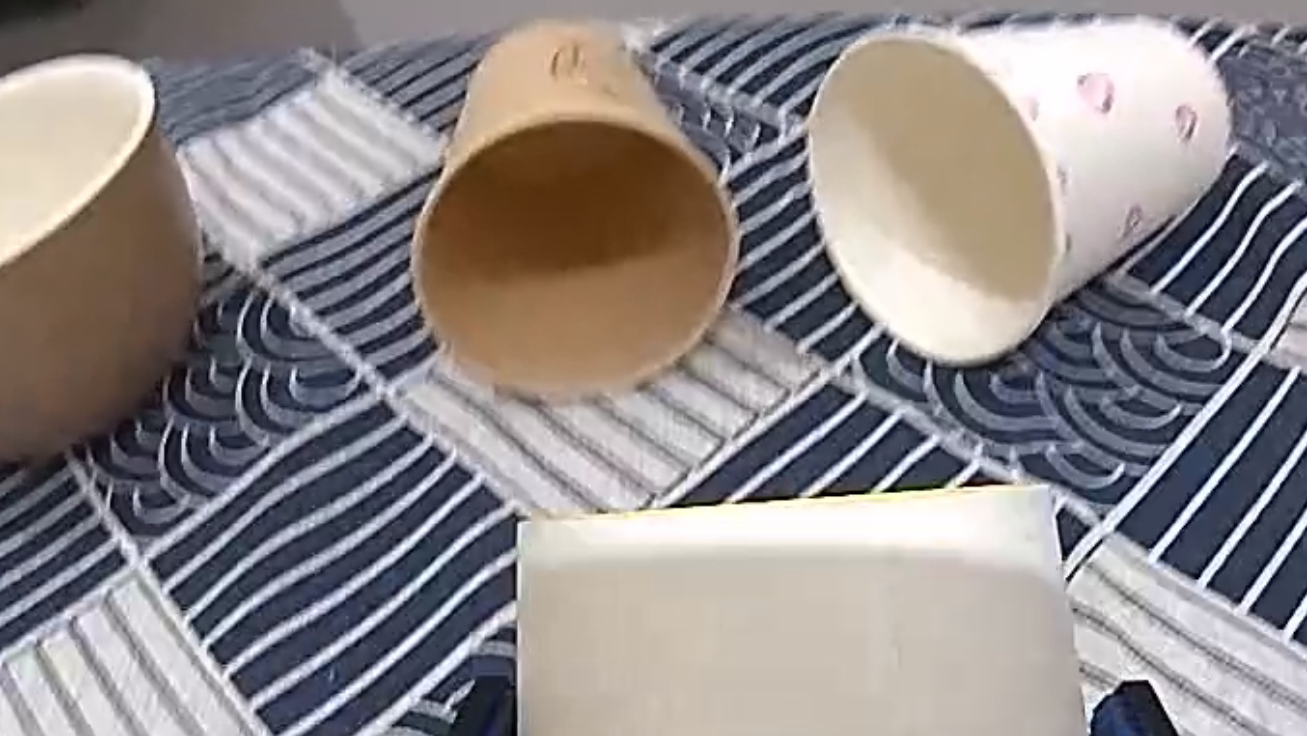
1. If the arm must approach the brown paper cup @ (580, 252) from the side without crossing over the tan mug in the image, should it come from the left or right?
right
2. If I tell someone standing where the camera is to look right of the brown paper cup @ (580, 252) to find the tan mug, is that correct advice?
no
